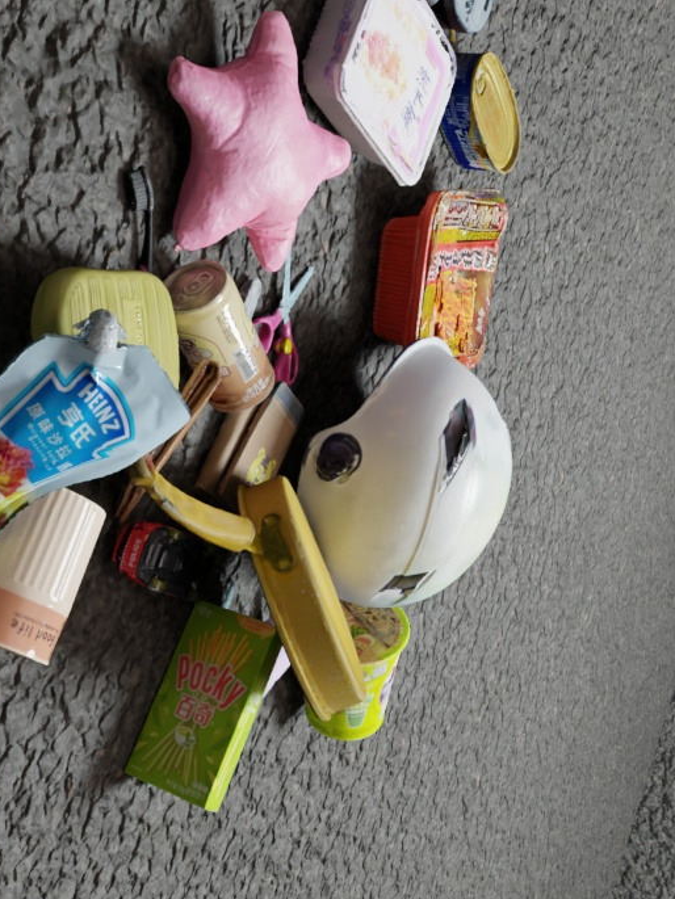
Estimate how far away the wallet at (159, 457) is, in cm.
88.4
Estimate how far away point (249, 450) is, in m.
1.00
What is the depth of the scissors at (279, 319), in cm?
102.4
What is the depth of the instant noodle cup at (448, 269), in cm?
119.0
